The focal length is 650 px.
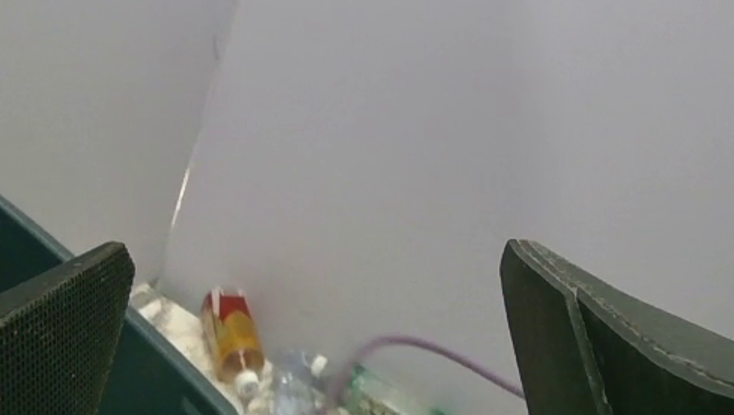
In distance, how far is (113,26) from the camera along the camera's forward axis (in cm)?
70.7

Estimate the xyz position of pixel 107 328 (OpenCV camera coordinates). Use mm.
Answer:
(-54, 25, 136)

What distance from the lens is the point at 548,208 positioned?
832mm

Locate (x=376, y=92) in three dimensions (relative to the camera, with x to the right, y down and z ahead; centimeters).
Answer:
(1.3, -15.6, 87.7)

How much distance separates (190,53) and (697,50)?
629 millimetres

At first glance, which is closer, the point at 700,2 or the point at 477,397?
the point at 700,2

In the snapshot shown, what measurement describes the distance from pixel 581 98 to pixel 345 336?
0.481m

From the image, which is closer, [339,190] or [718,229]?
[718,229]

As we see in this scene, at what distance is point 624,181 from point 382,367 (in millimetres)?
436

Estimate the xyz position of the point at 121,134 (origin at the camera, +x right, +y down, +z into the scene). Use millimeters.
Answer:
(-315, -94, 819)

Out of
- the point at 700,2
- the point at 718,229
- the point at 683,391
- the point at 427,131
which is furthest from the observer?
the point at 427,131

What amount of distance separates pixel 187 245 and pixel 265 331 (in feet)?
0.620

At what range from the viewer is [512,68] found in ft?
2.636

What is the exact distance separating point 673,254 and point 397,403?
1.369 feet

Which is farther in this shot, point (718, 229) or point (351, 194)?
point (351, 194)

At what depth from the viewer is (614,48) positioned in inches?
29.71

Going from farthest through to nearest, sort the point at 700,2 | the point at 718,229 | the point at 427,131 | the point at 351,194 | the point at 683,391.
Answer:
the point at 351,194 > the point at 427,131 > the point at 718,229 > the point at 700,2 > the point at 683,391

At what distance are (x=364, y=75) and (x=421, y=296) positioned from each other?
1.044 ft

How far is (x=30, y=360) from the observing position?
0.330 feet

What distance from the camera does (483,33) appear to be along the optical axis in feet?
2.638

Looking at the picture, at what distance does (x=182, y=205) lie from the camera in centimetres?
104.3

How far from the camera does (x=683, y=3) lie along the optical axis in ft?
2.356

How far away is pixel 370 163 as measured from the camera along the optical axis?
90.7cm
